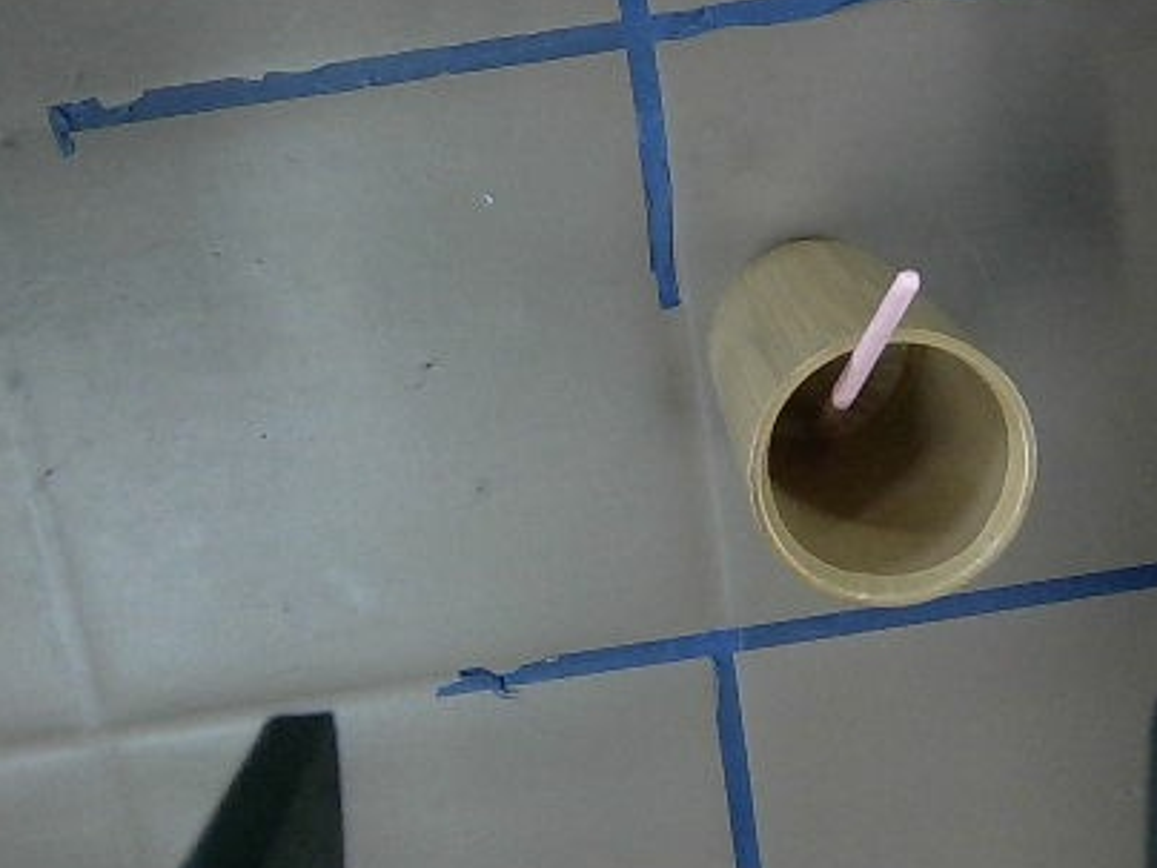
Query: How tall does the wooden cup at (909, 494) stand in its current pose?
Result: Its top is 126 mm up.
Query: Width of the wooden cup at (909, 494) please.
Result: It's about 77 mm across.
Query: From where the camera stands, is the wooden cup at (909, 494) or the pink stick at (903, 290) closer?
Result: It's the pink stick.
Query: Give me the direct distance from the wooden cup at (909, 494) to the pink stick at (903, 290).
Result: Approximately 88 mm.
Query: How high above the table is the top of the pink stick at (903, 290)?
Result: It reaches 125 mm.
